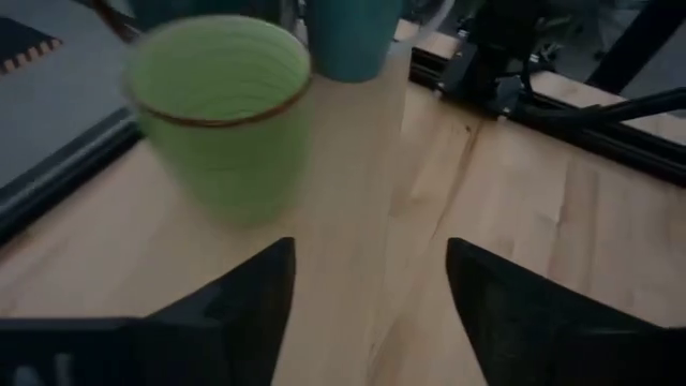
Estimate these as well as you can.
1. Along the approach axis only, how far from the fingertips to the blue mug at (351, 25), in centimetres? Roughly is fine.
22cm in the pointing direction.
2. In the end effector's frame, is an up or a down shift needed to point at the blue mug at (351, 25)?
Move the gripper up.
